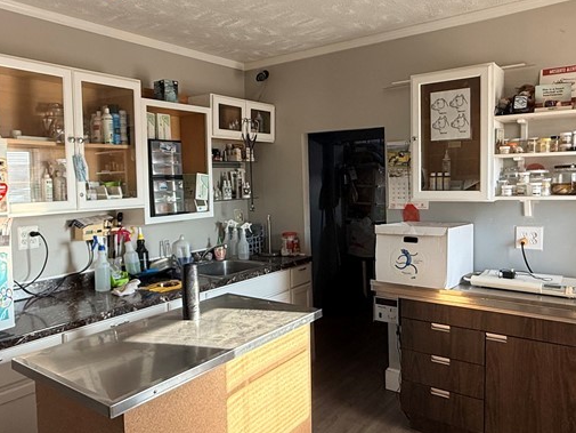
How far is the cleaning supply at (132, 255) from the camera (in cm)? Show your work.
Edges: (128, 233), (136, 276)
Actual size ≈ 26.7 cm
Apparent size = √((136 - 128)² + (276 - 233)²) = 44 px
Focal length ≈ 470 px
Distance from the camera = focal length · actual size / apparent size = 470 · 26.7 / 44 = 285.2 cm
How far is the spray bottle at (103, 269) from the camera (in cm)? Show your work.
Edges: (101, 238), (103, 293)
Actual size ≈ 33.4 cm
Apparent size = √((103 - 101)² + (293 - 238)²) = 55 px
Distance from the camera = focal length · actual size / apparent size = 470 · 33.4 / 55 = 285.4 cm
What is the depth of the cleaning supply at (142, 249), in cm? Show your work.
Edges: (137, 233), (146, 270)
Actual size ≈ 24.9 cm
Apparent size = √((146 - 137)² + (270 - 233)²) = 38 px
Distance from the camera = focal length · actual size / apparent size = 470 · 24.9 / 38 = 308.0 cm
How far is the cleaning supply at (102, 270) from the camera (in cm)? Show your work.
Edges: (101, 240), (103, 293)
Actual size ≈ 32.2 cm
Apparent size = √((103 - 101)² + (293 - 240)²) = 53 px
Distance from the camera = focal length · actual size / apparent size = 470 · 32.2 / 53 = 285.5 cm
